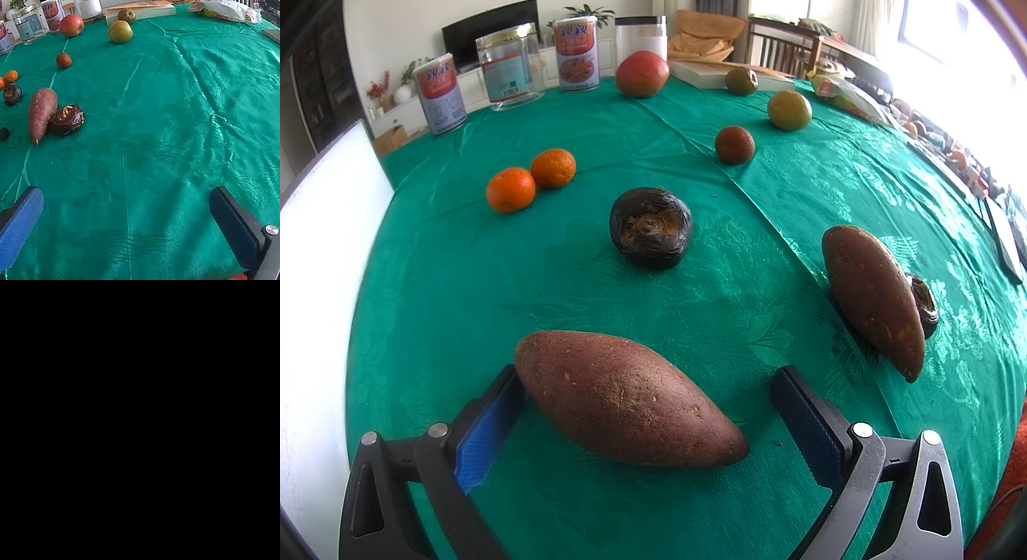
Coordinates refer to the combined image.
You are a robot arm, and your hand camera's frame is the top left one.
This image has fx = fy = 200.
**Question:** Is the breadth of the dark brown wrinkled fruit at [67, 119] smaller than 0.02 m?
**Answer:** Nope

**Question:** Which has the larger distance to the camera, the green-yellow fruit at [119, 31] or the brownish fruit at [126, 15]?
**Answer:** The brownish fruit

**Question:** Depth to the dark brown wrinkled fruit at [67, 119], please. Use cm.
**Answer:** 22.8 cm

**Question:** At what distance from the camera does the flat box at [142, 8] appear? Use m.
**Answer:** 0.489 m

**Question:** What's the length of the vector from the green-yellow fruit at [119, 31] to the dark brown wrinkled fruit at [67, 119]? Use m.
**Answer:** 0.244 m

